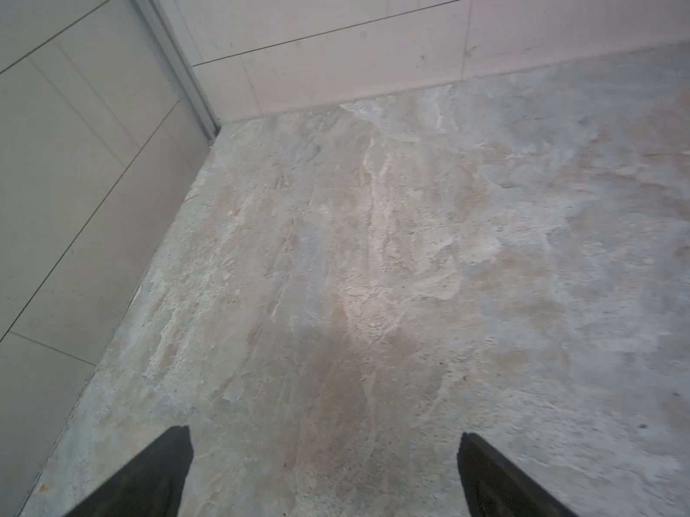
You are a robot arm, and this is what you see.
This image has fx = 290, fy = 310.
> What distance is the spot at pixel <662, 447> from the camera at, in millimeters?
161 millimeters
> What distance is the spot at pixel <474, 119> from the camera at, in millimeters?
351 millimeters
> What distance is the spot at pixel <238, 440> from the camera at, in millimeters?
192 millimeters
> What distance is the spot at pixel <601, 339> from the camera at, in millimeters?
196 millimeters
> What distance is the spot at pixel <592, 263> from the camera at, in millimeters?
227 millimeters
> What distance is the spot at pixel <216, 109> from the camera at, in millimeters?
482 millimeters
